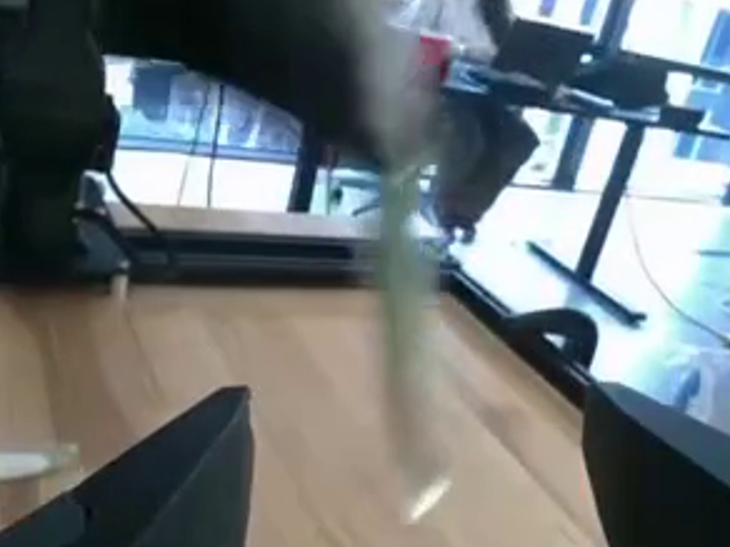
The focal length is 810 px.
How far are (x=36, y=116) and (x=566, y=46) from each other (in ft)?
8.04

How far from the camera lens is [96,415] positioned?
18.33 inches

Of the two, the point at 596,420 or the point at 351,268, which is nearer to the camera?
the point at 596,420

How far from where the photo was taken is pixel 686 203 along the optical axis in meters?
4.64

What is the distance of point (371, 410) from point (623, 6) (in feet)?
12.94

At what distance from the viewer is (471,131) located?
9.560 feet

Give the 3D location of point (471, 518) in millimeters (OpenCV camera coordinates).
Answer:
(61, 140, 463)

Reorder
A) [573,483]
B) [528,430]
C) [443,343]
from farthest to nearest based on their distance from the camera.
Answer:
[443,343] → [528,430] → [573,483]

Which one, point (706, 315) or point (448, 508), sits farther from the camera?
point (706, 315)

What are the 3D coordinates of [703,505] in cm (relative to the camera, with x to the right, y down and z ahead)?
(3.2, 2.2, 7.7)

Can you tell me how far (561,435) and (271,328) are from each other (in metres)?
0.23

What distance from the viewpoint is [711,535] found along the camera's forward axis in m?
0.08

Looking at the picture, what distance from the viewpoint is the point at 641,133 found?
3109 mm

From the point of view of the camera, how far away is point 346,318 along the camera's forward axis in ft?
2.17

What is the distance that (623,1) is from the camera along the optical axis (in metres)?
3.99

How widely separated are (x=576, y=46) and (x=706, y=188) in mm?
2300

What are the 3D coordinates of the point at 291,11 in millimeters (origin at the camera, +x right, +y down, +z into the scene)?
(-15, -52, 160)

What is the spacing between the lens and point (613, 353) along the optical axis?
2.77 meters

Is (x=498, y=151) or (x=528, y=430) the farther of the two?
(x=498, y=151)

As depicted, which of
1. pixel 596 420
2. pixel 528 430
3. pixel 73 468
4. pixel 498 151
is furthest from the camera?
pixel 498 151

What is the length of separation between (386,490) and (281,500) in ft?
0.21

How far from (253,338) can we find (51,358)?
0.477 ft

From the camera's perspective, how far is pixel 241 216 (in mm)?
774
